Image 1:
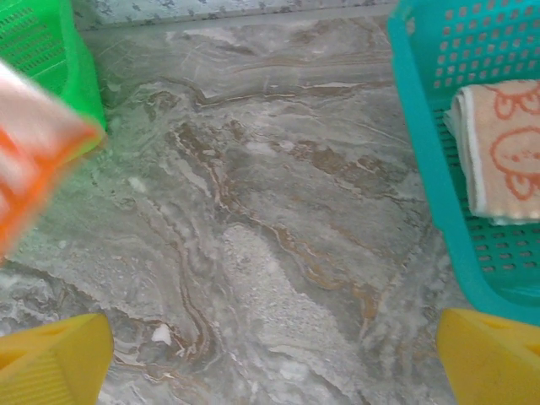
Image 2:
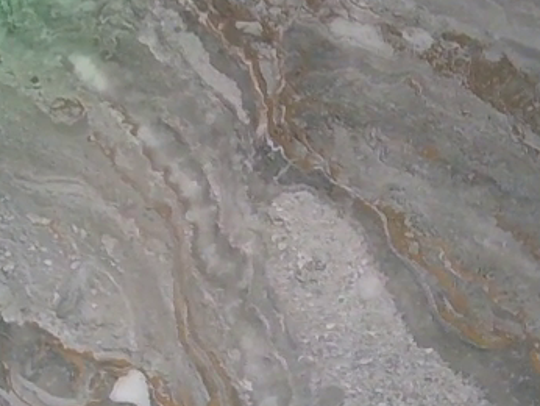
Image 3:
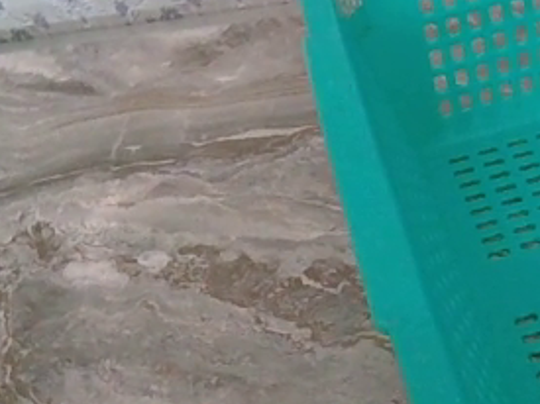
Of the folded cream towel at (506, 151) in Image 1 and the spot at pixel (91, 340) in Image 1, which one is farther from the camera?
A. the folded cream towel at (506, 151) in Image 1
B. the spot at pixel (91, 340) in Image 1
A. the folded cream towel at (506, 151) in Image 1
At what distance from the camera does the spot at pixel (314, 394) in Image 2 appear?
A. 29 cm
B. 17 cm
A. 29 cm
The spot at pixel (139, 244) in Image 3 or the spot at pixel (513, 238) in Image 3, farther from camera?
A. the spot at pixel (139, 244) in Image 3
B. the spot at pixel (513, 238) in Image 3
A. the spot at pixel (139, 244) in Image 3
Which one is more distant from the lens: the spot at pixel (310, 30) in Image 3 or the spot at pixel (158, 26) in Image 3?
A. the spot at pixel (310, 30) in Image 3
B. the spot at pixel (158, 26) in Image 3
B. the spot at pixel (158, 26) in Image 3
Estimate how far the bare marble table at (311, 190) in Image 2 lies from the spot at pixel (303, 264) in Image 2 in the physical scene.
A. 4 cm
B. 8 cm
A. 4 cm
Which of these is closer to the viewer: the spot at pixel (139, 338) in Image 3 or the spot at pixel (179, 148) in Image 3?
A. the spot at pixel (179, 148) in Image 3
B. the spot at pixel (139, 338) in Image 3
B. the spot at pixel (139, 338) in Image 3
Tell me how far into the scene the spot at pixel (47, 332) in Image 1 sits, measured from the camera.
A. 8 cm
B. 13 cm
A. 8 cm
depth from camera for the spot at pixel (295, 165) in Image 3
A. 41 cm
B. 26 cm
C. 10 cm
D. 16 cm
A. 41 cm
